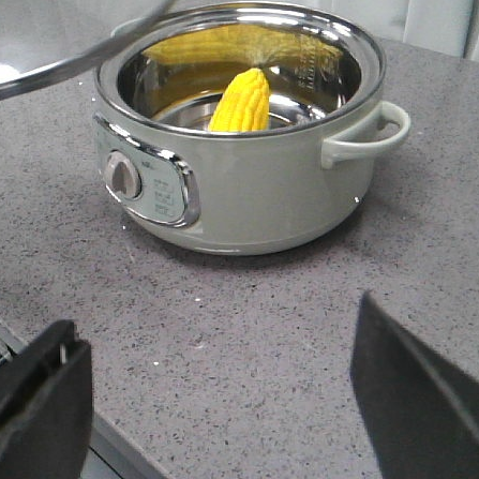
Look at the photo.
- If only the pot located at (257, 192) can move, must it move right to line up with the gripper?
A) Yes B) No
- B
- Horizontally, is the gripper to the left or right of the corn located at (243, 106) in the frame?
A) right B) left
- B
- Starting at the corn located at (243, 106) in the picture, would you move down or up to reach the pot located at (257, 192)?
A) up B) down
- B
